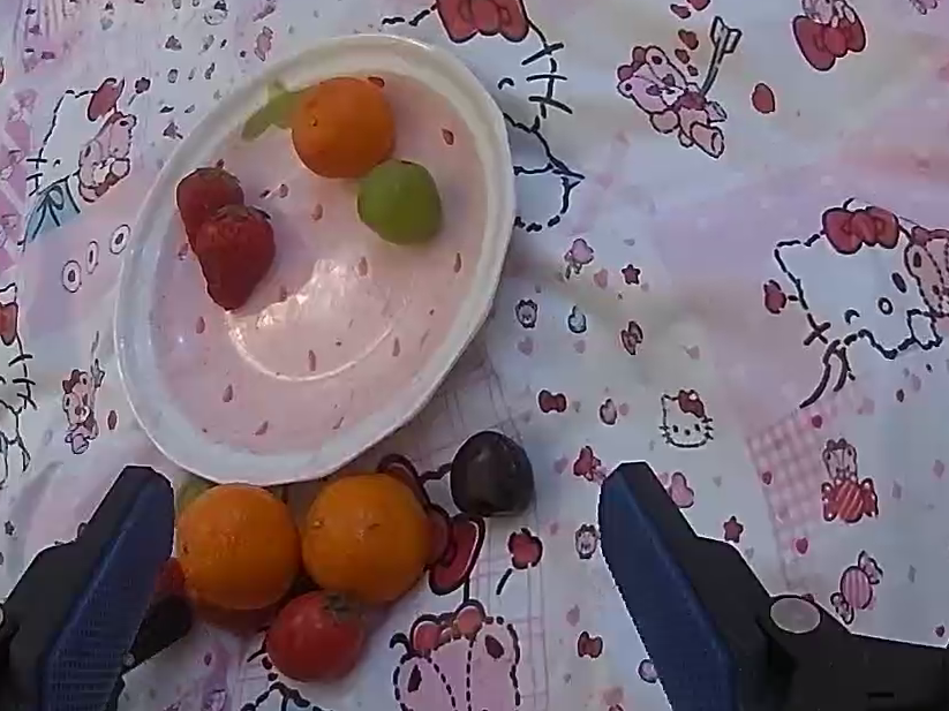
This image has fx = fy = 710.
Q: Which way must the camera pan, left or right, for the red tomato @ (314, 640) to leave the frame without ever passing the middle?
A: right
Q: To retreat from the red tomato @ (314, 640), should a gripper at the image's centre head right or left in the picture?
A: right
